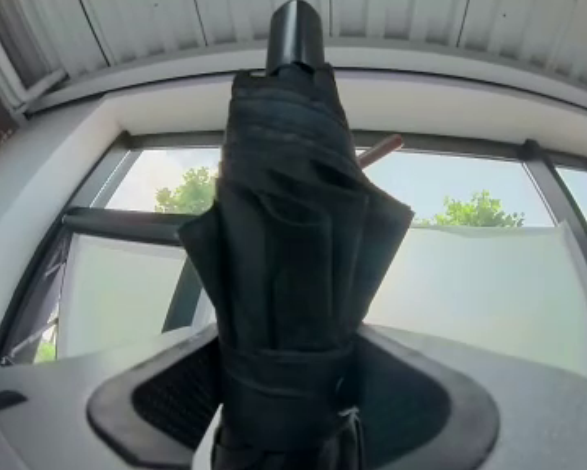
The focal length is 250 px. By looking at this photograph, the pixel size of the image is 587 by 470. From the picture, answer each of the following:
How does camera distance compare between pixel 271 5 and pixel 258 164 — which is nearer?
pixel 258 164

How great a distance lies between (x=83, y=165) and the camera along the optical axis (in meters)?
1.14

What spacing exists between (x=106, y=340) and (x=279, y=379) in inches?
47.36

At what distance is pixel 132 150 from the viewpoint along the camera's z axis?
1432 millimetres

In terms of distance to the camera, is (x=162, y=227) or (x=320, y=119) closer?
(x=320, y=119)

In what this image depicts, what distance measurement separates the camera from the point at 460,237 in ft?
2.95

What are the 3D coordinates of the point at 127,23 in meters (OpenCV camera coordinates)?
(-1.032, -1.282, 1.013)

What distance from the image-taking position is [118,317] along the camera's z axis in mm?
926

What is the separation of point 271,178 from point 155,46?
177.8 cm

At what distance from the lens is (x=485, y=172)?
3.680ft

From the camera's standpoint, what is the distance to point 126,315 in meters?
0.93

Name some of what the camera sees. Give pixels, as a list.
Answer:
- folded black umbrella (294,284)

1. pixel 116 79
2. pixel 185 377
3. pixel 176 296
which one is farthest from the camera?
pixel 116 79

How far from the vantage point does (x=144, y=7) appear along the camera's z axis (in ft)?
3.07

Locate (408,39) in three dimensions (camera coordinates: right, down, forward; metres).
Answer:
(0.625, -1.015, 1.004)

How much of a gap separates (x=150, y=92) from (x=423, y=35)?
1.56 meters

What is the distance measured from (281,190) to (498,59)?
1.65 m

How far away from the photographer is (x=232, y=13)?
1.00 meters
